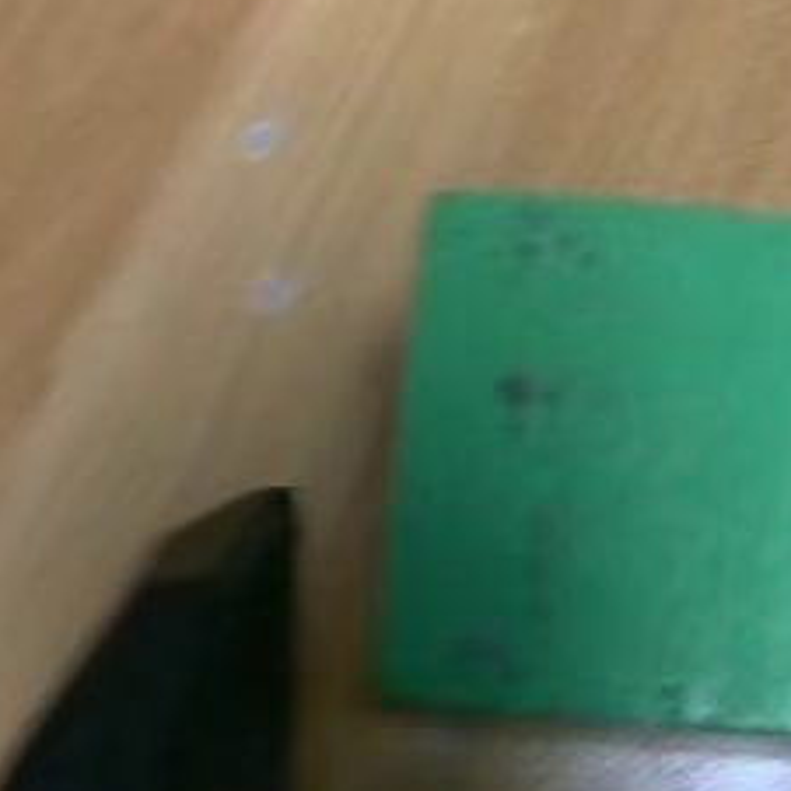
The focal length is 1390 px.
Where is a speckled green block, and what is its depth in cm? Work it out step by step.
Pixel: (670, 498)
Endpoints: (655, 723), (692, 207)
Size in pixels = sqrt((692 - 655)^2 + (723 - 207)^2) = 517 px
Physical size: about 3.9 cm
Distance from the camera = focal length * physical size / size in pixels = 1390 * 3.9 / 517 = 10.5 cm
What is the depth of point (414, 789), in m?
0.137
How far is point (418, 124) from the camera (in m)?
0.154
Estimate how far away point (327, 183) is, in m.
0.152
